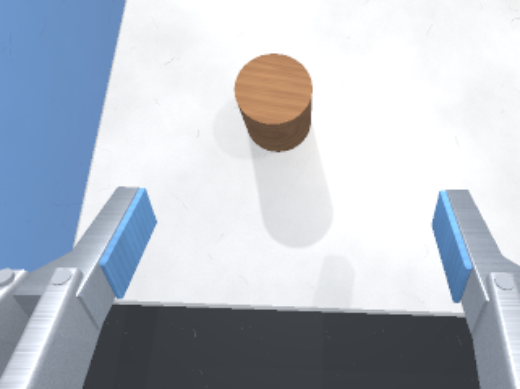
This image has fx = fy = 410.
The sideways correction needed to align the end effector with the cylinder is 1.2cm to the left.
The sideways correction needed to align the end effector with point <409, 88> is 6.2cm to the right.
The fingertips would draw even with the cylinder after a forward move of 6.9cm.
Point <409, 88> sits 24.7cm from the camera.
